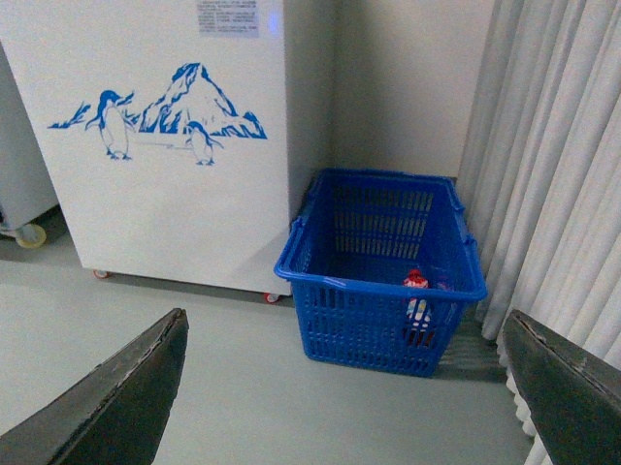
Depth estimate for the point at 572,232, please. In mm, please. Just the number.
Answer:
531
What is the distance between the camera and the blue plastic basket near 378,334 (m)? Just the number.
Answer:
0.712
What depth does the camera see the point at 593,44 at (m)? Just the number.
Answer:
0.482
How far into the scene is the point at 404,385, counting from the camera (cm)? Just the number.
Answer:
74.0
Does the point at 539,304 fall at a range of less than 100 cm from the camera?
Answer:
Yes
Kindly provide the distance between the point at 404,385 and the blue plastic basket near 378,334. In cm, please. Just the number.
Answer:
12.1
